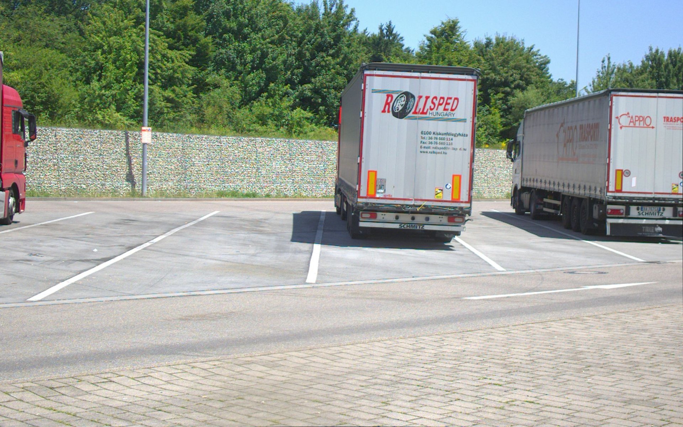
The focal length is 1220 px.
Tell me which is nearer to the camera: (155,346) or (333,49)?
(155,346)

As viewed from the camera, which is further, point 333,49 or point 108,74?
point 333,49

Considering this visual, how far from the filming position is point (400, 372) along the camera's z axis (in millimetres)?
9186

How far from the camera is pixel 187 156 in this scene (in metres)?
50.0

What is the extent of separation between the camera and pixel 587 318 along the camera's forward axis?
12.7 metres

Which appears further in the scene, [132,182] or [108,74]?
[108,74]

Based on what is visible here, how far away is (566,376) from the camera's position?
911 cm

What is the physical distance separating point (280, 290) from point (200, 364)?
28.8 ft

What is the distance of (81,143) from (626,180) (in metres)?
22.8

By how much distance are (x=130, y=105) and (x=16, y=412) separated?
45.3 meters

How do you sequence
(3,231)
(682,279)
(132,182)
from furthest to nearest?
(132,182) > (3,231) > (682,279)

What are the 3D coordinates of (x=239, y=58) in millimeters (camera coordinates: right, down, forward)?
(-4593, -6905, 56329)

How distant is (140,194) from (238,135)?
29.4ft

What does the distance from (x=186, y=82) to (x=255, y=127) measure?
4.39m

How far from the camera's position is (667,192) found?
105 feet

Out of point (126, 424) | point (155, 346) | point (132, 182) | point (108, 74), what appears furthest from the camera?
point (108, 74)

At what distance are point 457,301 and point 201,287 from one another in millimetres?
4004

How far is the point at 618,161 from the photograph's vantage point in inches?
1242

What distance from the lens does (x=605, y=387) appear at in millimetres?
8757

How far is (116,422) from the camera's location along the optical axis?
7.04 meters

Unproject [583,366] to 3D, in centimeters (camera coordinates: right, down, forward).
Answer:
(192, 123, 958)

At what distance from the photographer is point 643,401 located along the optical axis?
8.23m

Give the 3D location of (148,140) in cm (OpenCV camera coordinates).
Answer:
(-765, -274, 4884)
